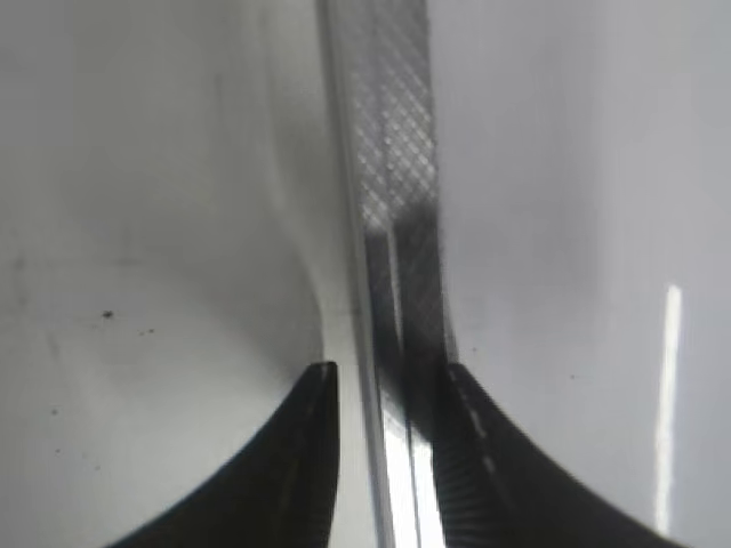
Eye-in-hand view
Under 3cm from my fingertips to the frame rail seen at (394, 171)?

No.

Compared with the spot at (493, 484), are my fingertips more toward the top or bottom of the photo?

Top.

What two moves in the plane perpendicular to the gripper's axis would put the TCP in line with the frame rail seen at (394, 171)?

Right by 0.3cm; up by 5.2cm.

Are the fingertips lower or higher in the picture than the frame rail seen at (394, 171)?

Lower.

